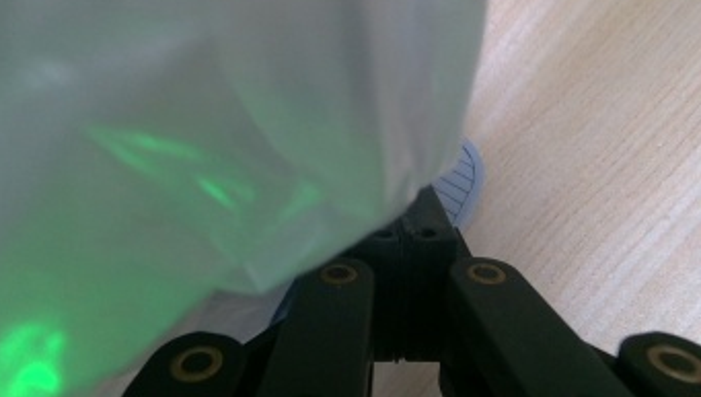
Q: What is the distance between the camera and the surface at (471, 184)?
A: About 12.5 centimeters.
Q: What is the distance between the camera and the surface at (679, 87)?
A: About 12.1 centimeters.
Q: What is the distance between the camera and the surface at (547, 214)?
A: About 12.0 centimeters.
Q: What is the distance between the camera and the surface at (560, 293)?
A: About 11.3 centimeters.
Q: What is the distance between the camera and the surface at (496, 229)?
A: About 12.2 centimeters.
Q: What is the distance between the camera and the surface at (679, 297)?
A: About 10.6 centimeters.
